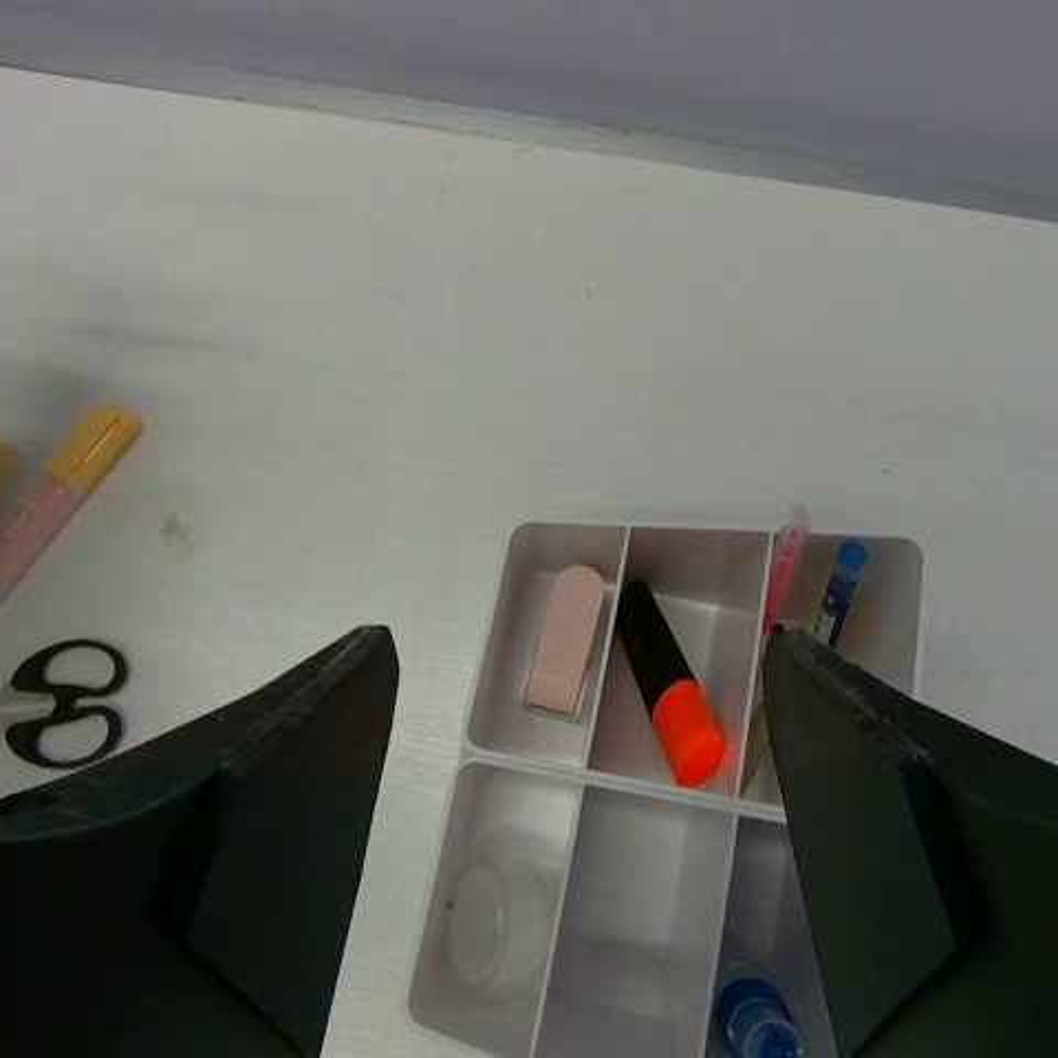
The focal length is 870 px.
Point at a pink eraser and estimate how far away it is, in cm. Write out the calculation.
Position in the image: (574, 607)
Edges: (550, 710), (582, 566)
Apparent size = √((582 − 550)² + (710 − 566)²) = 148 px
True size ≈ 6.3 cm
Distance from the camera = focal length × true size ÷ apparent size = 870 × 6.3 ÷ 148 = 37.0 cm
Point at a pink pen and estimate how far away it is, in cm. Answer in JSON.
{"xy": [794, 534], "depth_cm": 29.9}
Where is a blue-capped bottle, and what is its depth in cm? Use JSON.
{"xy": [754, 1026], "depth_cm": 26.7}
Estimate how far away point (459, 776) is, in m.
0.33
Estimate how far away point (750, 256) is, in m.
0.47
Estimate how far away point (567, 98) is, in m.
0.50
